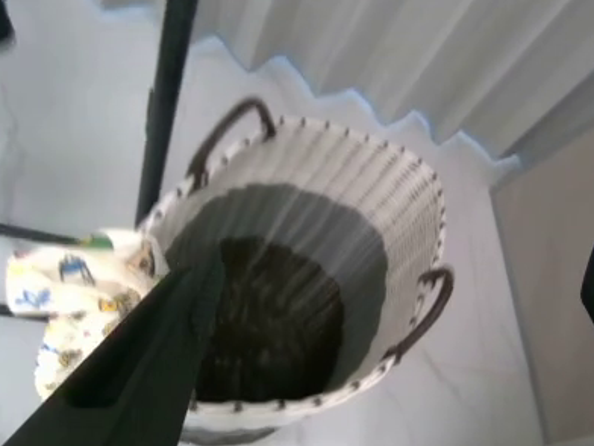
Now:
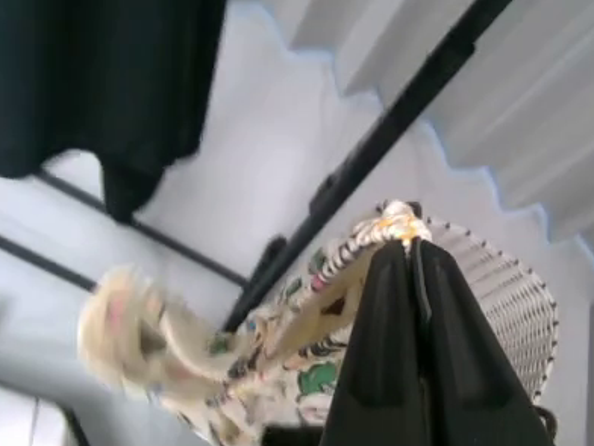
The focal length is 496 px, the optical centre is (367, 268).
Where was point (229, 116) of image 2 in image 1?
[60, 91]
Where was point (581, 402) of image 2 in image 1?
[502, 276]
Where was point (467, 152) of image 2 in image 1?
[329, 73]
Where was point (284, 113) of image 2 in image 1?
[122, 76]
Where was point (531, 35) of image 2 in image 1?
out of view
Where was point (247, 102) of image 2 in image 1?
[77, 73]
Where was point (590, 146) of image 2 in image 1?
[441, 32]
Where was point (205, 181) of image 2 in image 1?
[53, 166]
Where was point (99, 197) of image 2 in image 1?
out of view
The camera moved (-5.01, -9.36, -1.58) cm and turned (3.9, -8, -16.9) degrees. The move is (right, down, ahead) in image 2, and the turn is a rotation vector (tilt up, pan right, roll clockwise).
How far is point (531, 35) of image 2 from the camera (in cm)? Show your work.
In image 1: out of view, so can't triangulate
Estimated depth ≈ 106.3 cm
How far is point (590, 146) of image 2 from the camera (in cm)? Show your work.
In image 1: (441, 32)
Lens distortion: small
Without the rotation = (441, 32) rotated by (-3.9, 8, 16.9) degrees = (572, 105)
Parallax in y = 105 - 146 = -41 px
Pixels from centre = 105 - 268 = -163 px
Depth = (focal length · move down - pixels from centre · move ahead) / parallax = (496 · (-9.36) - (-163) · (-1.58)) / (-41) = (-4642.56 - 257.54) / (-41) = -4900.1 / (-41) = 119.5 cm
